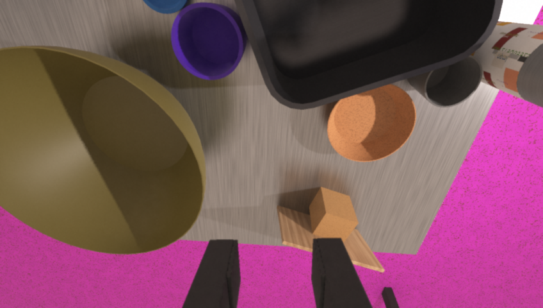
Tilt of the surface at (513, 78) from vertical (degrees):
0 degrees
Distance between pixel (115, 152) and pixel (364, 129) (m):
0.353 meters
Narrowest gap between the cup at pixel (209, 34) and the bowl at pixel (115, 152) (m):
0.029 meters
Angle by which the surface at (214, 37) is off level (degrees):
0 degrees
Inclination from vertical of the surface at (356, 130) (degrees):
90 degrees
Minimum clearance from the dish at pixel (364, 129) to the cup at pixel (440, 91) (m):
0.010 meters
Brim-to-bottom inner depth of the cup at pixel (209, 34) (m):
0.049 meters
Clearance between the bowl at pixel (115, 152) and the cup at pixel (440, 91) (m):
0.236 meters
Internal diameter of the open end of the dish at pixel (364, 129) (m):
0.101 meters
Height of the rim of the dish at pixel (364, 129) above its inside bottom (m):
0.028 meters
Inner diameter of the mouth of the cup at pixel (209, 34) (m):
0.062 meters
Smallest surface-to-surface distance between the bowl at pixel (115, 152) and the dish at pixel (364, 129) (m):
0.149 meters
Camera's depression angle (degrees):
59 degrees
